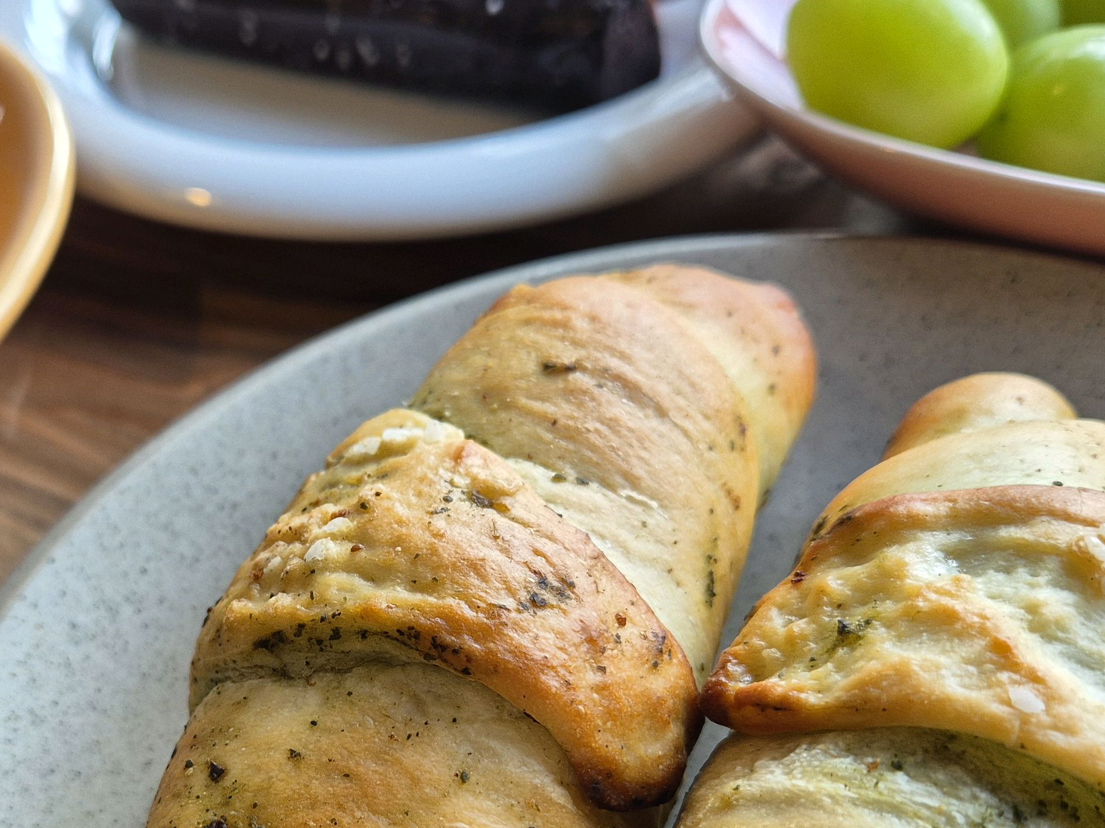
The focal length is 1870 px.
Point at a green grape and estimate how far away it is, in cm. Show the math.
Pixel: (898, 49)
Edge pixels: (794, 7), (1001, 94)
Apparent size = √((1001 − 794)² + (94 − 7)²) = 225 px
Real size ≈ 3.0 cm
Depth = focal length × real size ÷ apparent size = 1870 × 3.0 ÷ 225 = 24.9 cm
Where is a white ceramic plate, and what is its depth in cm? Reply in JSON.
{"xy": [338, 125], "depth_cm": 33.5}
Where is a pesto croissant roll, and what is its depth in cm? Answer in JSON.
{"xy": [420, 791], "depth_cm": 18.7}
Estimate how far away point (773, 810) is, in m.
0.184
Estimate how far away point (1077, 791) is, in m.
0.179
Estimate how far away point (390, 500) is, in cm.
19.9
